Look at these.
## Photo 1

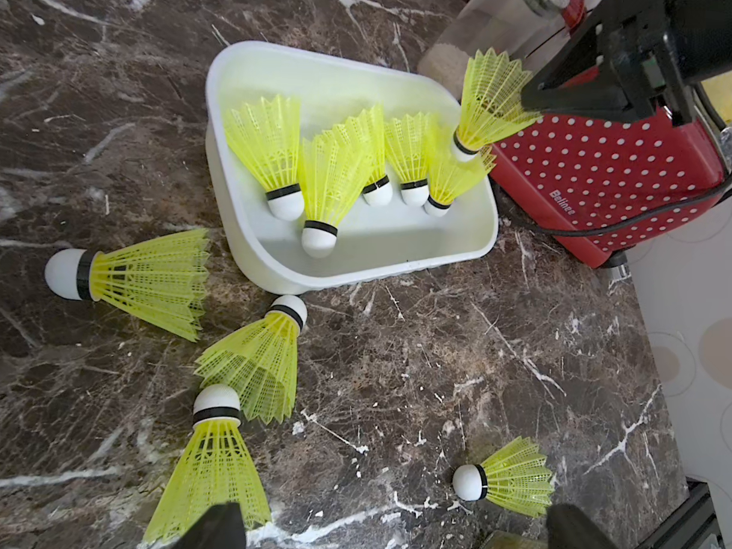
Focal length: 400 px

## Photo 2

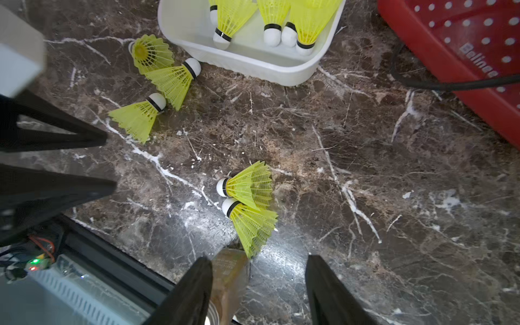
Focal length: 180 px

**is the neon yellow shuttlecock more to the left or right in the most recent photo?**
Left.

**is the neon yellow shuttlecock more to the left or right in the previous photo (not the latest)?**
Left.

